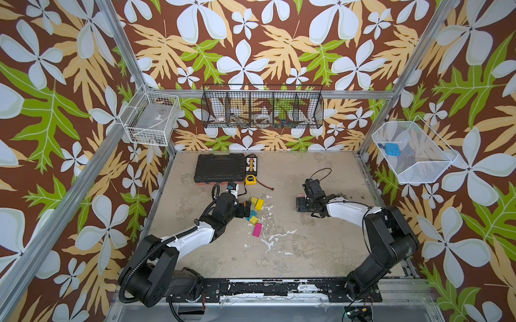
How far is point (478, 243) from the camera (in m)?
0.582
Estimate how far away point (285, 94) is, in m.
0.932
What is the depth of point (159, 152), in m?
1.135
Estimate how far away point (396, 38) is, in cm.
78.3
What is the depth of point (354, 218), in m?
0.572
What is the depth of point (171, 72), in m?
0.885
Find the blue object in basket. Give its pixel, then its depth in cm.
(391, 149), 87.5 cm
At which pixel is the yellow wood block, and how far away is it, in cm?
(258, 207), 97.6 cm
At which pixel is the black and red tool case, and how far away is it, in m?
(211, 168), 1.097 m
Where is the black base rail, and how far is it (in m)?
(329, 290), 0.755 m
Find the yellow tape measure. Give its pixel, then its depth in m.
(250, 179), 1.068 m
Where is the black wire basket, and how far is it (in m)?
(236, 106), 1.007 m
